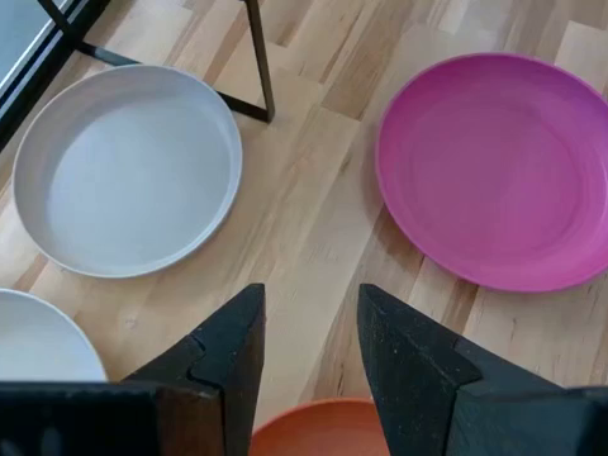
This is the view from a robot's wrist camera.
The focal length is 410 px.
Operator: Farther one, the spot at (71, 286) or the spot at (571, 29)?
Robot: The spot at (571, 29)
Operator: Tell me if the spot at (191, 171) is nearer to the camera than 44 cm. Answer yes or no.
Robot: Yes
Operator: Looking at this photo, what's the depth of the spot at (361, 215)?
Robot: Roughly 32.9 cm
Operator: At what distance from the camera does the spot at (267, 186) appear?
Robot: Roughly 33.6 cm
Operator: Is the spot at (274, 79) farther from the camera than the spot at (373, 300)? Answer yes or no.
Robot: Yes
